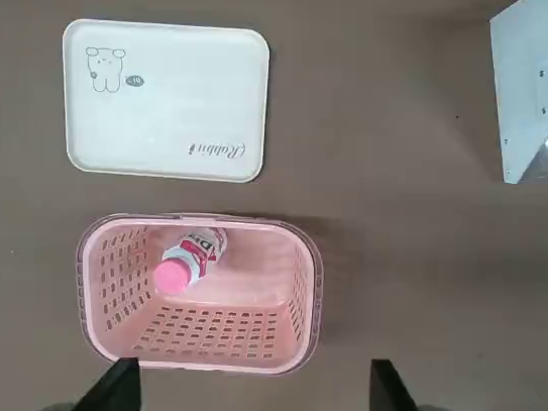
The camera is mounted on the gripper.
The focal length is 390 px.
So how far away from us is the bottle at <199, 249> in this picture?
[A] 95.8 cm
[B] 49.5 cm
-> [B] 49.5 cm
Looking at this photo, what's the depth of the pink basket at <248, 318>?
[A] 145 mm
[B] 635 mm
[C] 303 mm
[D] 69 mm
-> [B] 635 mm
